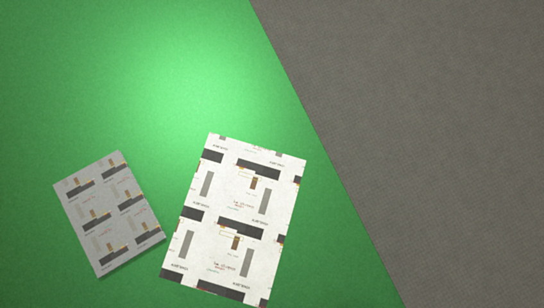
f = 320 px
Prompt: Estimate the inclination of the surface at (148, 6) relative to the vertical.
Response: 90 degrees

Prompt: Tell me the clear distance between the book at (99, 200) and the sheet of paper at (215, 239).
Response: 1.0 centimetres

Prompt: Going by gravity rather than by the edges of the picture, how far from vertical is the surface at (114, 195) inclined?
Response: 90 degrees

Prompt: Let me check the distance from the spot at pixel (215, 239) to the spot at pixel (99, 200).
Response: 23.5 centimetres

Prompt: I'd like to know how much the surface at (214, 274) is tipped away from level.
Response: 0 degrees

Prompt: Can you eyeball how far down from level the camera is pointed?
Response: 77 degrees

